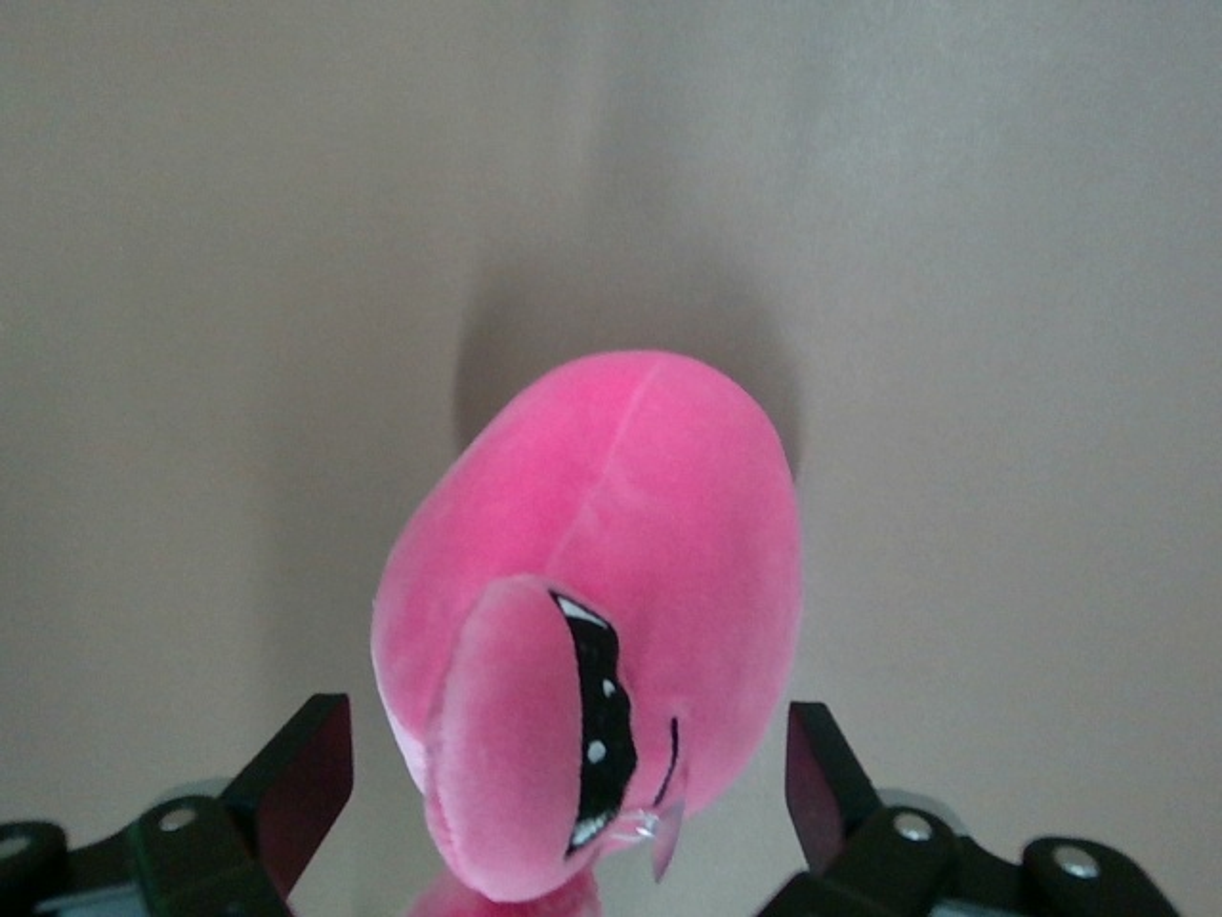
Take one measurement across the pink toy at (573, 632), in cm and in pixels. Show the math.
Actual size ≈ 13.0 cm
Edge pixels: (372, 637), (794, 628)
Size in pixels = √((794 − 372)² + (637 − 628)²) = 422 px
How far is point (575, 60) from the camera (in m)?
0.278
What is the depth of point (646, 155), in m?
0.283
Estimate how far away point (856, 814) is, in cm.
11.4
